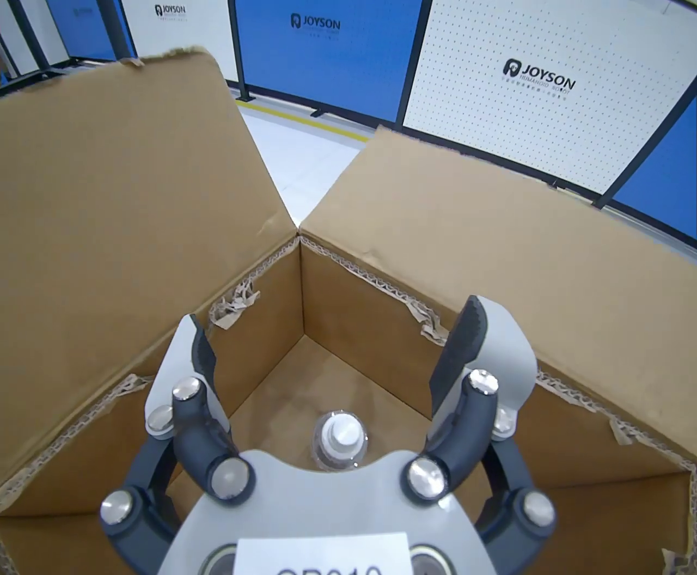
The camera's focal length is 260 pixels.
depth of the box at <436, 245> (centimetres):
20.1
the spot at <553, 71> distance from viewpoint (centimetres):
134.0
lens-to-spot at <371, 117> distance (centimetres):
198.9
